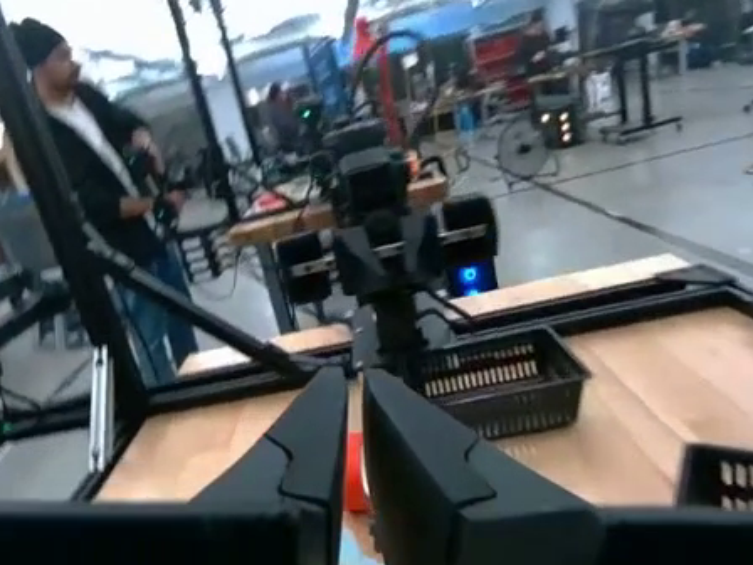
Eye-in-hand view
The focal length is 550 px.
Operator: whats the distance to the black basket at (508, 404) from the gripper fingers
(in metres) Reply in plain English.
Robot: From the end effector fingertips to the black basket at (508, 404) it is 0.404 meters.
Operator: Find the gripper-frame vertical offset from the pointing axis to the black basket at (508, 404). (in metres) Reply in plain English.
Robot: The TCP, moving up or down in the gripper frame to center on the black basket at (508, 404), needs to go 0.193 meters down.
